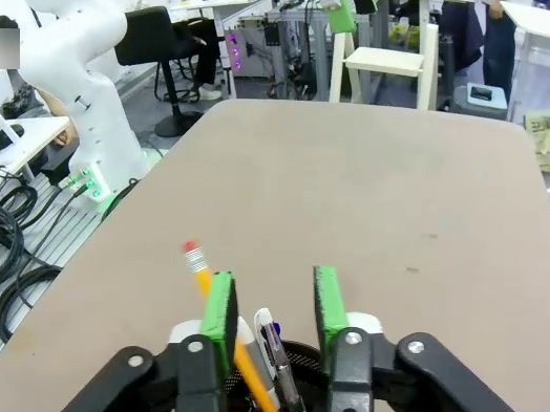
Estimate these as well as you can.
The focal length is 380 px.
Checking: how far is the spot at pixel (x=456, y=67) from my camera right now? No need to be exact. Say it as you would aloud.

Two thousand seven hundred forty-four millimetres

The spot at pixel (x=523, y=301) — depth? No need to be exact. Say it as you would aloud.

Three hundred seventeen millimetres

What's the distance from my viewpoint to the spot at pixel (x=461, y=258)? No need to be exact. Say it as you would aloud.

Three hundred seventy-one millimetres

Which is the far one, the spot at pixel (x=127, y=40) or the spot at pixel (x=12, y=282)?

The spot at pixel (x=127, y=40)

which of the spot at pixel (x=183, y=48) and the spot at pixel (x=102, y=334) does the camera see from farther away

The spot at pixel (x=183, y=48)

